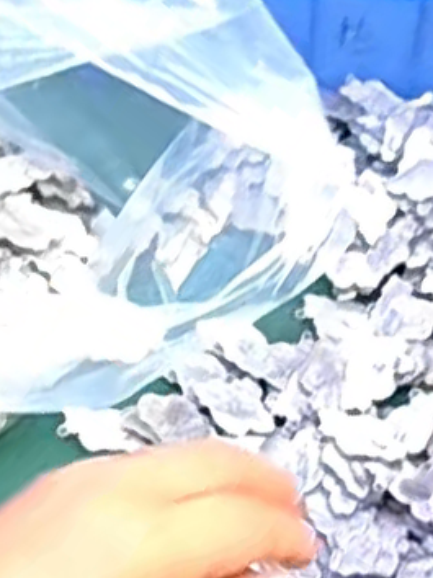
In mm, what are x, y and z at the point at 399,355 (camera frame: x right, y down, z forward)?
(82, 30, 435)

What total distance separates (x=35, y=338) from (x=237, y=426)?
0.099 metres

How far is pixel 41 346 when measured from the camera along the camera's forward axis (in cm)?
42.6

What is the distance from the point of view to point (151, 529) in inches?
9.94

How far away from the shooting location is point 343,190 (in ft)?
1.601

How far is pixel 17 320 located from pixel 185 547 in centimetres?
20.1

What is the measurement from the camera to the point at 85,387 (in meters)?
0.424

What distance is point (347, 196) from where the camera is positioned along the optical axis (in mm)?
486

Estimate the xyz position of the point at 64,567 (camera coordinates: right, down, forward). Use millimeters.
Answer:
(-39, 72, 243)

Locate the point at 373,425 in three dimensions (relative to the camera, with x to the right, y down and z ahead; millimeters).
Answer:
(66, 58, 404)

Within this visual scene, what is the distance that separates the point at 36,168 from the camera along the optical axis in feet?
1.631

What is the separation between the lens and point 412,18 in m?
0.516

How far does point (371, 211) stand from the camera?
483 millimetres

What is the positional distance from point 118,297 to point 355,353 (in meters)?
0.113

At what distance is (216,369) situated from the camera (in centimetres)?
43.2
